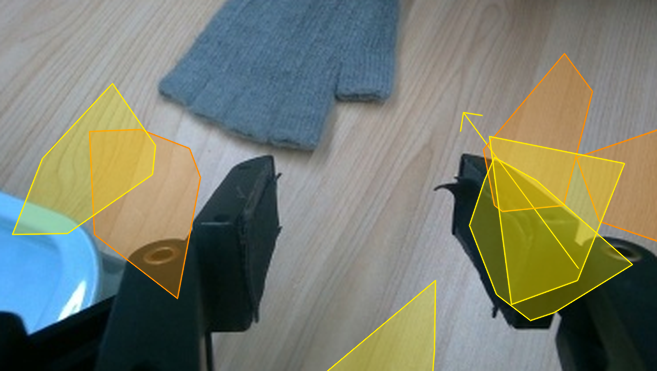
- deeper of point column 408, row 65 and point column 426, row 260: Point column 408, row 65.
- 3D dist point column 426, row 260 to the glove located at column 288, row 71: 11.9 cm.
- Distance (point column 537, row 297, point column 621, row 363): 2.4 cm.
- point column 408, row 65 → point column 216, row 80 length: 10.5 cm.
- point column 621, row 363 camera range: 5.3 cm.
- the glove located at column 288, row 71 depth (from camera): 20.4 cm.
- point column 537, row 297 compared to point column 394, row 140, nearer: Point column 537, row 297.
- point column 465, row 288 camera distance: 16.7 cm.
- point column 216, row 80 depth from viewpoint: 20.5 cm.
